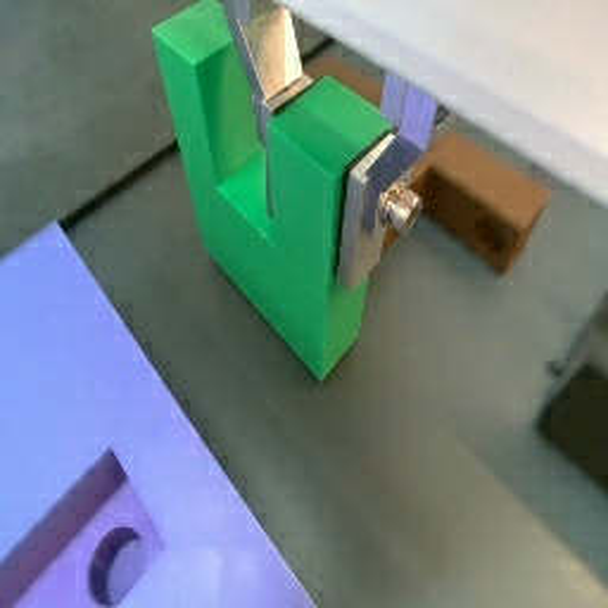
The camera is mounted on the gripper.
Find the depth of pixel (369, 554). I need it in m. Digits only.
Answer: 0.155
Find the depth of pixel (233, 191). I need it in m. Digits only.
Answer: 0.180
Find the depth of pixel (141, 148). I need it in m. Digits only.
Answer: 0.275
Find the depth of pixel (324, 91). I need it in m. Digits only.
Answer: 0.135
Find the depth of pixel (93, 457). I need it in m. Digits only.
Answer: 0.125
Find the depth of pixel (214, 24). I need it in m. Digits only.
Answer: 0.157
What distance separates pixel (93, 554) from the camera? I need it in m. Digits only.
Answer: 0.129
